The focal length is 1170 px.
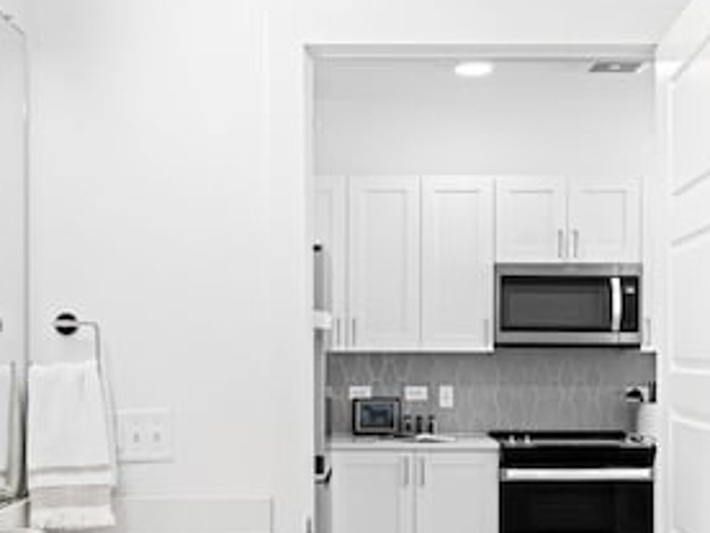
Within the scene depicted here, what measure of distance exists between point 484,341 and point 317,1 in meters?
3.13

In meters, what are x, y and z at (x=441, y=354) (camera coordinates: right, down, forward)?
(0.44, 0.45, 5.94)

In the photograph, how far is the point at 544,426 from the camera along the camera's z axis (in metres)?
5.93

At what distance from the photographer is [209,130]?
2.73 metres

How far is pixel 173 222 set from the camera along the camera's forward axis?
2.73 metres

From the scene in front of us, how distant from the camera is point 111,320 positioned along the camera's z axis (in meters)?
2.73

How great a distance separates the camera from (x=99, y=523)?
8.53 feet

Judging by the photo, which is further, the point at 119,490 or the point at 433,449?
the point at 433,449

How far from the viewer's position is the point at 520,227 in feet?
18.5

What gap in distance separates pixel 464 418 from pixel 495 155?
1.33 m

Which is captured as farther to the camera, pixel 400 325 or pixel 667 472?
pixel 400 325

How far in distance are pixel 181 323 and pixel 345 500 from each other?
9.16 ft

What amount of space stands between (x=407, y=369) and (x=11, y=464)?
3.51 metres

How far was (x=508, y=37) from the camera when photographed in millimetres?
2729

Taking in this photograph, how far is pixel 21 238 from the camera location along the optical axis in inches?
106

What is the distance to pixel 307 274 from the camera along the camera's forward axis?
2709 millimetres

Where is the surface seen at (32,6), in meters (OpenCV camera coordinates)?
(-0.75, -0.60, 2.77)

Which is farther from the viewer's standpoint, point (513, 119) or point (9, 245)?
point (513, 119)

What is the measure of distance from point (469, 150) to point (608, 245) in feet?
2.76

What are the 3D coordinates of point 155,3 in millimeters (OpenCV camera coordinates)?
(-457, -600, 2749)

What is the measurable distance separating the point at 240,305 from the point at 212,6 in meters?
0.69
